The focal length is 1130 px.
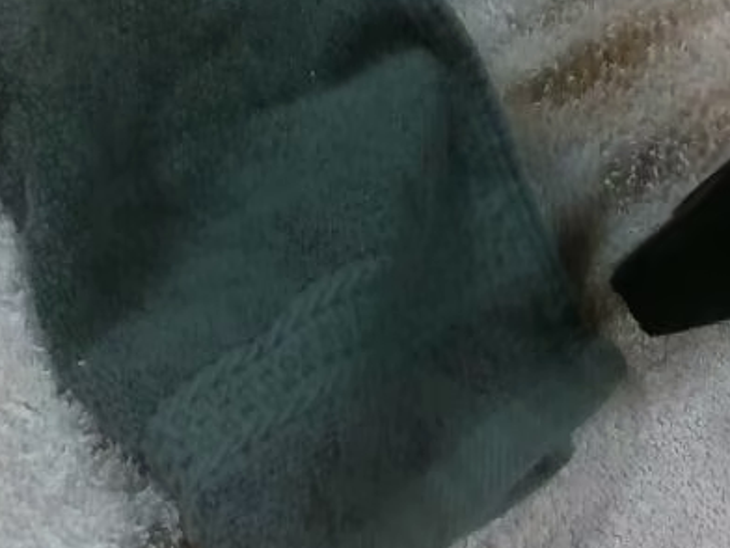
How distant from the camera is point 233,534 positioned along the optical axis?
24.6cm

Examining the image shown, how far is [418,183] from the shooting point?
296 millimetres

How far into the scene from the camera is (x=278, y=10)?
303mm

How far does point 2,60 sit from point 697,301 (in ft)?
0.58

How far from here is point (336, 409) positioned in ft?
0.87

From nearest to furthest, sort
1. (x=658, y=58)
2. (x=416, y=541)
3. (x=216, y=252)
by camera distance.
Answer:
(x=416, y=541)
(x=216, y=252)
(x=658, y=58)

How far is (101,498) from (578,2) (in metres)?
0.23

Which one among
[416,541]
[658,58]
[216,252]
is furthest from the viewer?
[658,58]

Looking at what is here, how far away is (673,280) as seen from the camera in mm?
278

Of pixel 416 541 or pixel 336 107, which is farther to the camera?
pixel 336 107

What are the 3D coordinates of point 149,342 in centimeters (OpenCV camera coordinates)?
(-5.1, 1.6, 27.1)

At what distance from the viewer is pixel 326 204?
29.1cm

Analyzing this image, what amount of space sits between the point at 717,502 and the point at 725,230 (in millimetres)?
100

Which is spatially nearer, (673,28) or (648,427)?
(648,427)

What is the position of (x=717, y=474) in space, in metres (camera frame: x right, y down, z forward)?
(0.102, 0.058, 0.324)

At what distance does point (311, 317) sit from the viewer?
274mm

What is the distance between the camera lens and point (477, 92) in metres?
0.32

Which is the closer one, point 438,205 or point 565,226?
point 438,205

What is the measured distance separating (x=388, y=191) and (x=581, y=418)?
84 mm

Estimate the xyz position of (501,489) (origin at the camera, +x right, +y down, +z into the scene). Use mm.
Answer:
(35, 55, 289)

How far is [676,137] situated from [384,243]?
131 millimetres

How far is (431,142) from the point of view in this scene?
30.0 cm

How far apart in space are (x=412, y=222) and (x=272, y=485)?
0.270 feet
